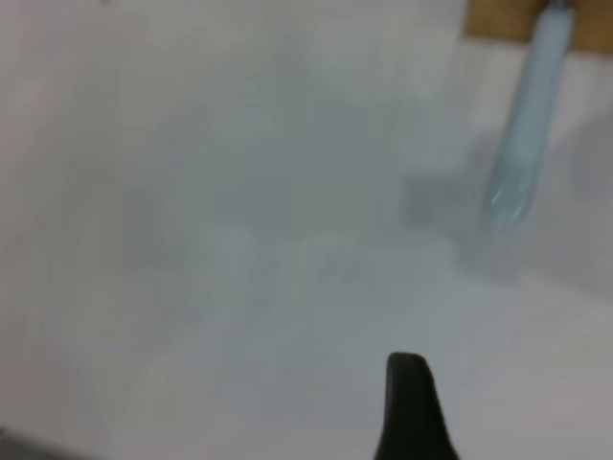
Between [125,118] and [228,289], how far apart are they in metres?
0.089

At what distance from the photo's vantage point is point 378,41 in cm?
21.6

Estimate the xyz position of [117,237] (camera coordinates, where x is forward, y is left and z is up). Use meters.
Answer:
(0.277, 0.087, -0.001)

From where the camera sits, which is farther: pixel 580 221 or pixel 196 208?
pixel 196 208

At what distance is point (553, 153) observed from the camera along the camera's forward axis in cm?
20.9

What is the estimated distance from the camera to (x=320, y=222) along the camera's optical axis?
0.244m

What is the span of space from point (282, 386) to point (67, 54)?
178mm

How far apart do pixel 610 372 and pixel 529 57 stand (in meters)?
0.127

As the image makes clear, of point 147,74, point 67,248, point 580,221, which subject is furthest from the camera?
point 67,248

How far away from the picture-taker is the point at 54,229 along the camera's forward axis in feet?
0.943

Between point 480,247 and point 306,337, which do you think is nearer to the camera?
point 480,247

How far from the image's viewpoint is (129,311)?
0.946 feet

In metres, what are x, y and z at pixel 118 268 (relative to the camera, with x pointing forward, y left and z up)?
(0.283, 0.088, -0.016)

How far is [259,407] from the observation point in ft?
0.924

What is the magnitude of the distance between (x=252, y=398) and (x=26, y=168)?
155 mm

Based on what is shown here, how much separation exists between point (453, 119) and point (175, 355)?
0.562 ft

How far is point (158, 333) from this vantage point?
0.940 ft

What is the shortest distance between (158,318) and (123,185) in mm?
67

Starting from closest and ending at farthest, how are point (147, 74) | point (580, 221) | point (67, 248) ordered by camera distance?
1. point (580, 221)
2. point (147, 74)
3. point (67, 248)

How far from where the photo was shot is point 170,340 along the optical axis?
286 millimetres

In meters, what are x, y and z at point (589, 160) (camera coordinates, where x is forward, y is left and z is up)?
(0.206, -0.101, 0.026)

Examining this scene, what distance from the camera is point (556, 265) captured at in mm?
220

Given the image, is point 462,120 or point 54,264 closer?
point 462,120
